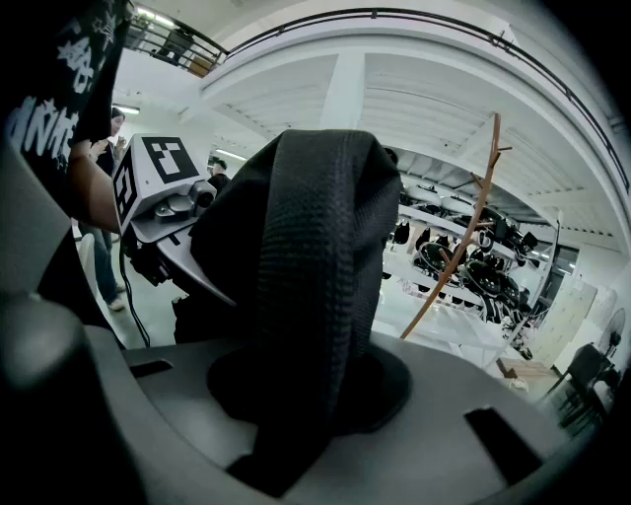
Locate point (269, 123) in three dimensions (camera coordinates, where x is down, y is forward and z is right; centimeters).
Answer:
(-244.4, 230.8, -90.8)

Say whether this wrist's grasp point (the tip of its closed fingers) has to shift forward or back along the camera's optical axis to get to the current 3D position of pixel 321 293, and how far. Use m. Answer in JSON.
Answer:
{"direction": "back", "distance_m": 0.057}

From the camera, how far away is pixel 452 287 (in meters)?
0.861

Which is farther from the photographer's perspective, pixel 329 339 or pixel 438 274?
pixel 438 274

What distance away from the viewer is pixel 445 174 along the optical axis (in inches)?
37.20

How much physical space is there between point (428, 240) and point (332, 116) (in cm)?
140.1

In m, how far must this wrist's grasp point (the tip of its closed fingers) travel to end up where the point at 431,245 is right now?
1.443

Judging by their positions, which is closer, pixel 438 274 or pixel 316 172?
pixel 316 172

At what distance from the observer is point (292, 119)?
2051 mm

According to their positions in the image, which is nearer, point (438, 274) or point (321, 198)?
point (321, 198)

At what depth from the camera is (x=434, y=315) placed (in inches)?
46.99

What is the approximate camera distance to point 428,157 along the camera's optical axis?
2.489 feet

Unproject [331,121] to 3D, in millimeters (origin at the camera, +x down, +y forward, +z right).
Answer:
(-861, 818, 101)

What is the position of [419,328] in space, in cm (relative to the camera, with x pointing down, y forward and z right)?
(65.5, 101.3, 85.4)

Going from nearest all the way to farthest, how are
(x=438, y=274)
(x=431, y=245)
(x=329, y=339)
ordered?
(x=329, y=339) < (x=438, y=274) < (x=431, y=245)

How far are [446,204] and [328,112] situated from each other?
1.064m

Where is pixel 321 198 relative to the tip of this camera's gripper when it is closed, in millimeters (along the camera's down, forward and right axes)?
(-72, -53, 9)

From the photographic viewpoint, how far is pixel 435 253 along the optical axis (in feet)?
3.342

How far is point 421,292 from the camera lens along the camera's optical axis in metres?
1.575

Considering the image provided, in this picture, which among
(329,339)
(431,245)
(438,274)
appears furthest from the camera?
(431,245)

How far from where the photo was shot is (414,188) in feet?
3.201

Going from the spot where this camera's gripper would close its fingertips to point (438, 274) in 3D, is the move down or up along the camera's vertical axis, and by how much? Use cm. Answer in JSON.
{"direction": "down", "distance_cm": 12.9}

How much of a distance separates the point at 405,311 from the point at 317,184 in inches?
61.81

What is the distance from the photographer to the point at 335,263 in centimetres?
5.1

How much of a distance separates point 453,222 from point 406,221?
0.617 metres

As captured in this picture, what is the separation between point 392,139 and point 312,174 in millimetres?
1146
